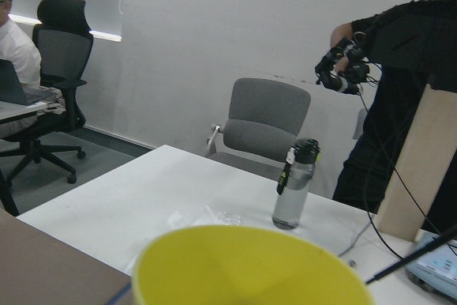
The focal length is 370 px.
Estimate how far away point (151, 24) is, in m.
2.649
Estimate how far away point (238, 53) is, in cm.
237.9
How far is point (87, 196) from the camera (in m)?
0.958
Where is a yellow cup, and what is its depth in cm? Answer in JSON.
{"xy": [210, 278], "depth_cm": 14.4}
